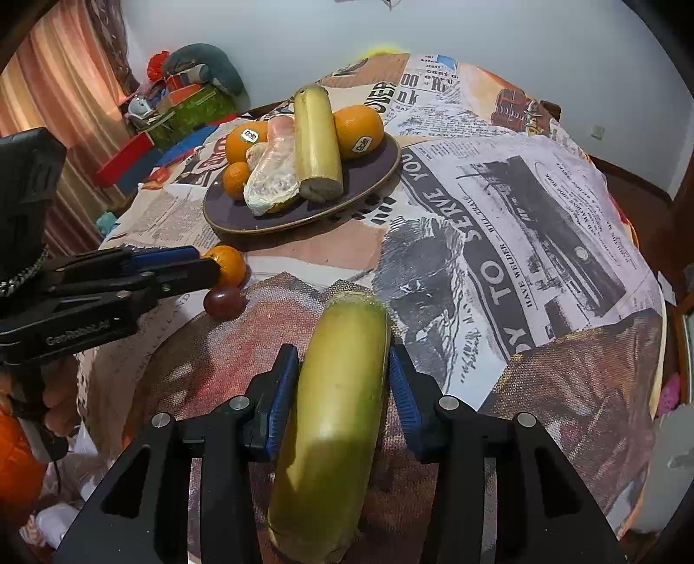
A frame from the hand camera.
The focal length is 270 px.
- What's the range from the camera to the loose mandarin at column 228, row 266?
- ~6.4 inches
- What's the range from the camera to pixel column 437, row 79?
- ~14.9 inches
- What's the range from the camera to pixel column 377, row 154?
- ~8.9 inches
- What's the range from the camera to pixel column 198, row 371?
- ~5.5 inches
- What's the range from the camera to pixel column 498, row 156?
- ~8.2 inches
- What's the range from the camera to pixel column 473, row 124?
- ~10.5 inches
